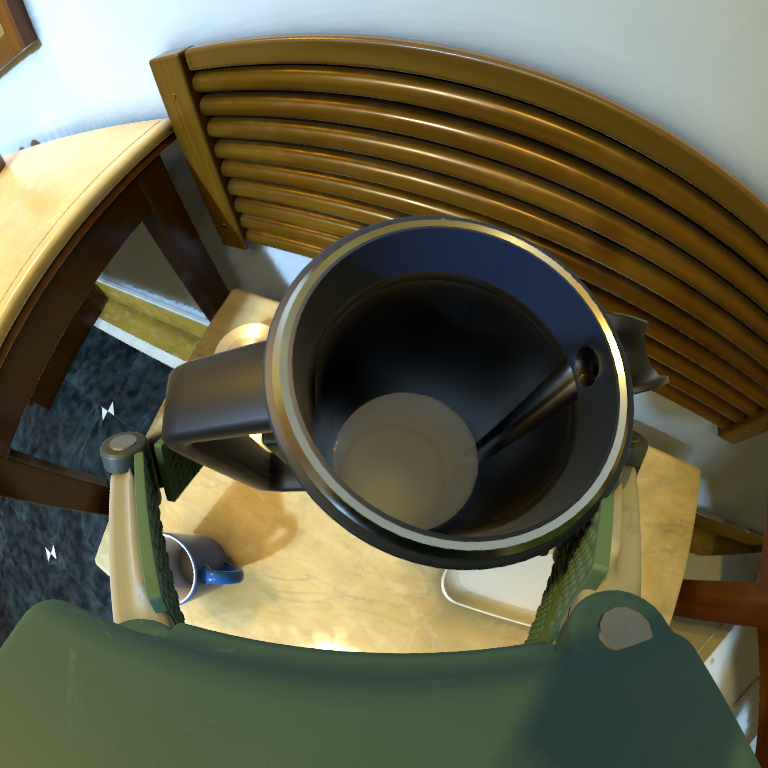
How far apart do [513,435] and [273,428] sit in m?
0.121

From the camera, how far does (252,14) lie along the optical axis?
181 millimetres

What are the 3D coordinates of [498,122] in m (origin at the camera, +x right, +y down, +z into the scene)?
(0.087, -0.198, 0.214)

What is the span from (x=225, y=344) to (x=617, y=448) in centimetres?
45.6

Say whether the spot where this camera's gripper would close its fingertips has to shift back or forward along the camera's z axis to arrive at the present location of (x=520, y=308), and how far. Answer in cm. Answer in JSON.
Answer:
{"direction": "back", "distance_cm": 5.1}

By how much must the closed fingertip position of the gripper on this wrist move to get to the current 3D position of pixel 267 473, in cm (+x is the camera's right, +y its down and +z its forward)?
(-6.4, 3.5, 3.3)

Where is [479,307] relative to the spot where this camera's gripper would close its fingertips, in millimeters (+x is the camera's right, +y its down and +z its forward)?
(45, -50, -37)

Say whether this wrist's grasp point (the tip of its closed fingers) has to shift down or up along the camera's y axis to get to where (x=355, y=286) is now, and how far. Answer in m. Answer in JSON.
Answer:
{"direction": "up", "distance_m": 0.051}

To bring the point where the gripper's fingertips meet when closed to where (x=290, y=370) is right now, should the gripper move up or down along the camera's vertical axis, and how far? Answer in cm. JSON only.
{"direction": "up", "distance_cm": 2.3}

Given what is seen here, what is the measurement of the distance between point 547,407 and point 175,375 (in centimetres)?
13.2

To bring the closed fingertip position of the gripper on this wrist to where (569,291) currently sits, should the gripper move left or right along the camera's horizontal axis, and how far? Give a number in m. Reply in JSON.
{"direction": "right", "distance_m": 0.065}

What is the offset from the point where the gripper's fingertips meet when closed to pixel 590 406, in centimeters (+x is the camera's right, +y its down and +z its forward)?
(7.1, -1.3, -7.6)

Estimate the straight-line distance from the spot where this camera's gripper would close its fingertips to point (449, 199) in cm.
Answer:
24.0

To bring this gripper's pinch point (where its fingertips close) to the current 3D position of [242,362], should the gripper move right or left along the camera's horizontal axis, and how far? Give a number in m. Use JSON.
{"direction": "left", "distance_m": 0.032}

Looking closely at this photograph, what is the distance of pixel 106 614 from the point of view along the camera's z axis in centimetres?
71.6

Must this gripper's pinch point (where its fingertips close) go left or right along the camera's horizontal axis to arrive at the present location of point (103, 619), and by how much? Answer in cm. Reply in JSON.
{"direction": "left", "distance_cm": 3.4}

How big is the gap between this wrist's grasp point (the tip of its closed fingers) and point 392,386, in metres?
0.050

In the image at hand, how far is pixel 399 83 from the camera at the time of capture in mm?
212

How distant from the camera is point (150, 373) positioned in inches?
40.11

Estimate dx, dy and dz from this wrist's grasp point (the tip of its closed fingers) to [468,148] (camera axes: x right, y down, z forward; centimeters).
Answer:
(7.6, -21.3, 7.2)
